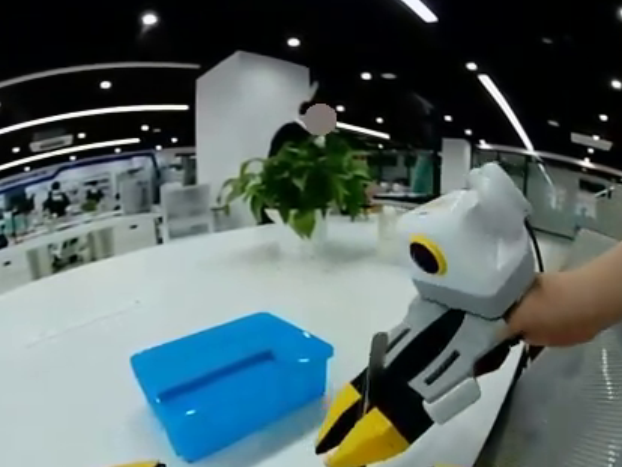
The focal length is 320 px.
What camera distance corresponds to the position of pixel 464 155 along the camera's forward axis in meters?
4.933

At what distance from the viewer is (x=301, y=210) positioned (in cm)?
78.1

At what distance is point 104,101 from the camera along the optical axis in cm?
390.2

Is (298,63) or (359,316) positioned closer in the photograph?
(359,316)

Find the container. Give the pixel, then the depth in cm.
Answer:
[229, 373], 31.1 cm

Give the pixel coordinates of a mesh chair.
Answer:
(613, 433)

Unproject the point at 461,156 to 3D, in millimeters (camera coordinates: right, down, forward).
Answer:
(2551, -1453, 4967)

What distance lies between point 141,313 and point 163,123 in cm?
527.8

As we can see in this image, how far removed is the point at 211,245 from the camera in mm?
1034

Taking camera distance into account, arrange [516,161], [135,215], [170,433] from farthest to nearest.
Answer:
[516,161] > [135,215] > [170,433]

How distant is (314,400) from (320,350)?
4.9 cm

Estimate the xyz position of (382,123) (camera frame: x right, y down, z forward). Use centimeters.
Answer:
(116.3, -187.6, 500.7)

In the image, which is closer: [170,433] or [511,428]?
[170,433]

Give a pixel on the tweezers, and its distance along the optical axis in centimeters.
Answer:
(373, 373), 18.1 centimeters

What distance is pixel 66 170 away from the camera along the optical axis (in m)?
3.996

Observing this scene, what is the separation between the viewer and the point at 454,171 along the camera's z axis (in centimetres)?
508.1

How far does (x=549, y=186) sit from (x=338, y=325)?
18.196ft

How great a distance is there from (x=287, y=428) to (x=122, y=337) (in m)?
0.311

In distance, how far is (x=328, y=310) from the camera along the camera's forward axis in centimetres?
49.6

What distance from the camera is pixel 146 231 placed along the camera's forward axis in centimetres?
259.9
